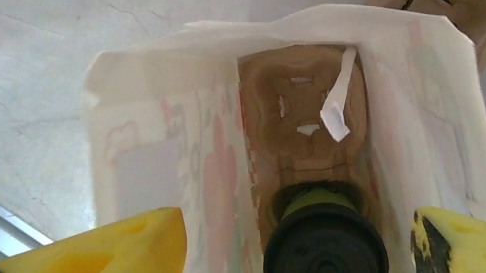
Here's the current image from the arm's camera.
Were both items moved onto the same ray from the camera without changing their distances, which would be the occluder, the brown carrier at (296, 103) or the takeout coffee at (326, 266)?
the takeout coffee

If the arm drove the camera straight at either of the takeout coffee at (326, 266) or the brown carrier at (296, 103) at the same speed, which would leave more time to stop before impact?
the brown carrier

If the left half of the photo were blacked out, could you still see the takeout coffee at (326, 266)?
yes

